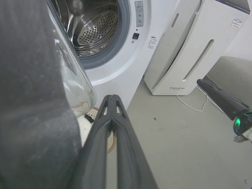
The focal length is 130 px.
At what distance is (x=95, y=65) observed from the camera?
0.521m

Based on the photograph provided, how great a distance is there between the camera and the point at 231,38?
79.4cm

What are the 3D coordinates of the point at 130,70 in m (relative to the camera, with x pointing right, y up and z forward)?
(0.017, 0.103, 0.566)

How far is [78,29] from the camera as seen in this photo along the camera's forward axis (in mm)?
718

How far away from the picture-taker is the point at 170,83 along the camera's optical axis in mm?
957

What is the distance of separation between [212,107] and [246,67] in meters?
0.499

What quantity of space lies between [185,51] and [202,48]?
104mm

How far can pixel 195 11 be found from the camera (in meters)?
0.691

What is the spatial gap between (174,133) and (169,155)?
0.569 ft

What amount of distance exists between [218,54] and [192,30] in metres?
0.297

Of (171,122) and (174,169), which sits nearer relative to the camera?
(174,169)

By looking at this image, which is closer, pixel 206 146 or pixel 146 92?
pixel 206 146

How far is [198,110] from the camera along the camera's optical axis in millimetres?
1093

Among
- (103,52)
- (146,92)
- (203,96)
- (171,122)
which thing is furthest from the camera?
(203,96)

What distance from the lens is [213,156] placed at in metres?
0.799

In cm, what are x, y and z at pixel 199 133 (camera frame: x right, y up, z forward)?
(50.1, -26.4, 90.9)

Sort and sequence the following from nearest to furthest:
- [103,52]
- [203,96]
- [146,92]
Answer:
[103,52], [146,92], [203,96]

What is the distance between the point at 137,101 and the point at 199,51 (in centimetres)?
50.8

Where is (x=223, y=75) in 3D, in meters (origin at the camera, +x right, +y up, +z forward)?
(0.913, 0.179, 1.248)

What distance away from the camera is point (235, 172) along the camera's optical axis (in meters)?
0.761

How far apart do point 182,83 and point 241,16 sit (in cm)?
50.0

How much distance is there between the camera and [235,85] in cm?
116.8
